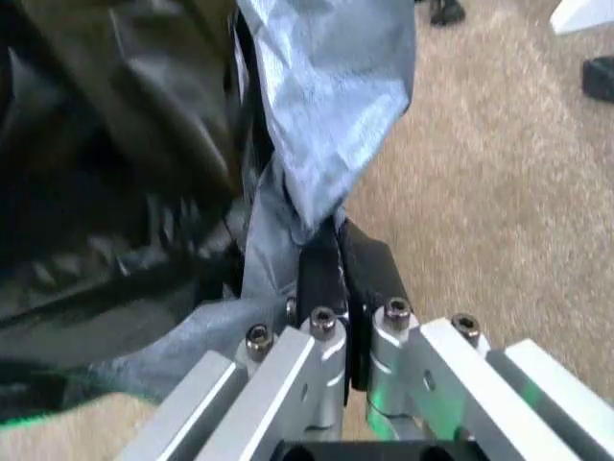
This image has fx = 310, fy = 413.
- The surface at (534, 173) is how far from the camera? Use cm.
- 38.8 centimetres.
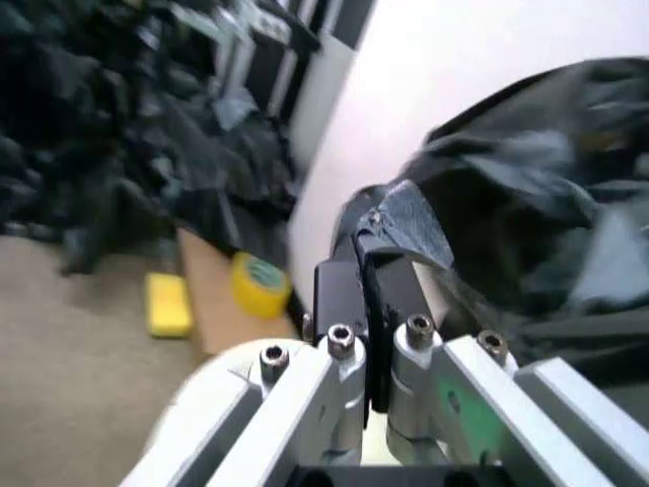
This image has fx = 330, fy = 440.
- The surface at (329, 87) is how far from the camera? Use cm.
- 118.5 centimetres.
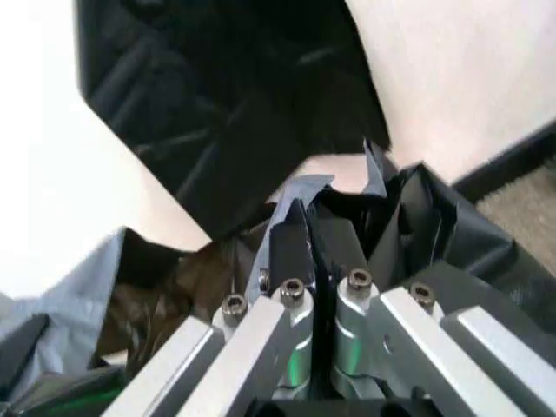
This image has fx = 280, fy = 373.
- The surface at (433, 152) is how far from the camera? Use cm.
- 43.8 centimetres.
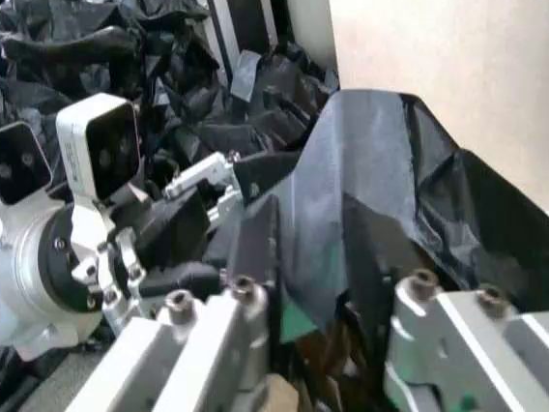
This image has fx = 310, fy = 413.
- The surface at (65, 253) is how far from the camera? Use cm.
- 24.2 centimetres.
